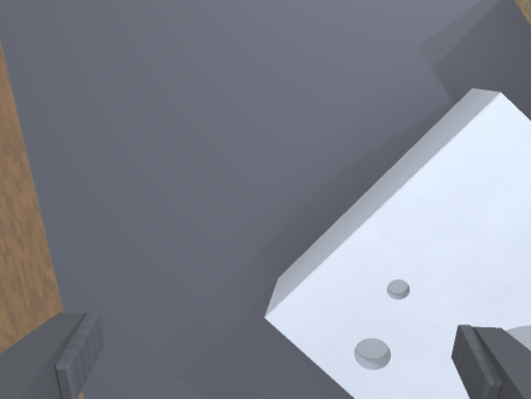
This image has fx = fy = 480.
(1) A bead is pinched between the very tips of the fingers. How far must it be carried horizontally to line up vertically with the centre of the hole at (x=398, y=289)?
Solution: 53 mm
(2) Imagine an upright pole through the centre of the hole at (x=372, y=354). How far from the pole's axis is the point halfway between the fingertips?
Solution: 76 mm
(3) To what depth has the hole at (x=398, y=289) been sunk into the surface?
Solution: 6 mm
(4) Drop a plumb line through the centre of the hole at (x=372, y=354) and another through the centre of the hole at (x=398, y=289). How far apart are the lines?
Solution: 33 mm
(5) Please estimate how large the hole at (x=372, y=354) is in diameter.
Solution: 16 mm
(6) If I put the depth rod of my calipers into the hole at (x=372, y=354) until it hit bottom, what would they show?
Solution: 9 mm
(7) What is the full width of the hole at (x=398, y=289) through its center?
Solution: 9 mm
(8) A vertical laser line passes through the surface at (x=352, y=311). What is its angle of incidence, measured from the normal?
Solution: 0 degrees
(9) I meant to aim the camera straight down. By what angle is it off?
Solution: 18 degrees
